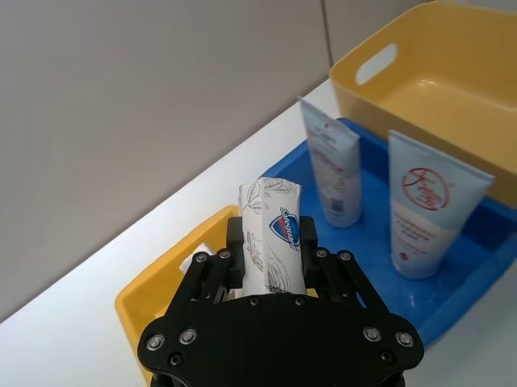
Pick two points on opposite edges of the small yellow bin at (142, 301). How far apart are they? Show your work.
Actual span ~ 16.8 cm
Opposite edges: (123, 328), (223, 209)
Span in pixels = sqrt((223 - 123)**2 + (328 - 209)**2) = 155 px
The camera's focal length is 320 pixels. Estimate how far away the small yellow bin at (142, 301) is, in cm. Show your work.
Distance from the camera = focal length * actual span / span in pixels = 320 * 16.8 / 155 = 34.7 cm
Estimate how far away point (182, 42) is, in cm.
39.2
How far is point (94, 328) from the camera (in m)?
0.414
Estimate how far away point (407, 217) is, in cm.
27.5
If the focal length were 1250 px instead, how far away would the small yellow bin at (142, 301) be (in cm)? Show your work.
Distance from the camera = focal length * actual span / span in pixels = 1250 * 16.8 / 155 = 135.5 cm
